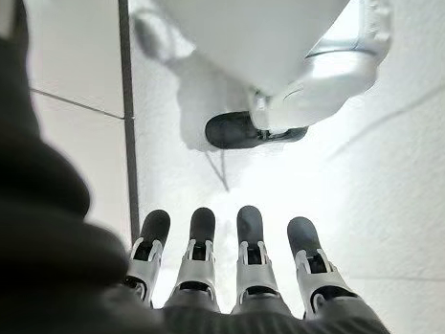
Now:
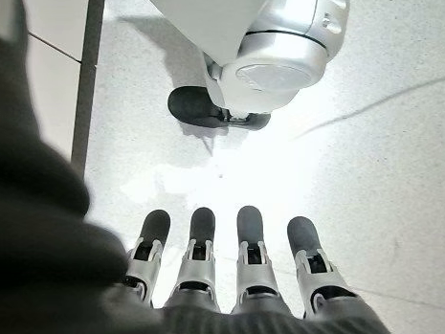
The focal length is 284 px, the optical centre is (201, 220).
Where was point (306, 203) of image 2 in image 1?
[364, 200]
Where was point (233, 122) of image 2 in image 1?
[271, 138]
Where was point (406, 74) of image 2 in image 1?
[440, 50]
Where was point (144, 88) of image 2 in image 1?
[181, 126]
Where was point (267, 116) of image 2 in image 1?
[304, 128]
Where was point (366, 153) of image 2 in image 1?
[417, 137]
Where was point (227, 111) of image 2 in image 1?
[266, 131]
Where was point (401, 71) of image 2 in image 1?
[434, 48]
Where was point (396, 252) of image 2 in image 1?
out of view
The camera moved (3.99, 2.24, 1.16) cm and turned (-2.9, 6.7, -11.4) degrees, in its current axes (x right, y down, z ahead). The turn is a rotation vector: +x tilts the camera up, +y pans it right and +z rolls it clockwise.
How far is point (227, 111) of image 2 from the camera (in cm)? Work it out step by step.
In image 1: (266, 131)
Lens distortion: small
Without the rotation = (266, 131) rotated by (2.9, -6.7, 11.4) degrees = (250, 129)
Parallax in x = 250 - 227 = 23 px
Pixels from centre = 250 - 201 = 49 px
Depth = (focal length * move right - pixels from centre * move ahead) / parallax = (284 * 3.99 - 49 * 1.16) / 23 = (1133.16 - 56.84) / 23 = 1076.32 / 23 = 46.8 cm
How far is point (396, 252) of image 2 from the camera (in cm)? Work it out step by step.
In image 1: out of view, so can't triangulate
Estimated depth ≈ 53.4 cm
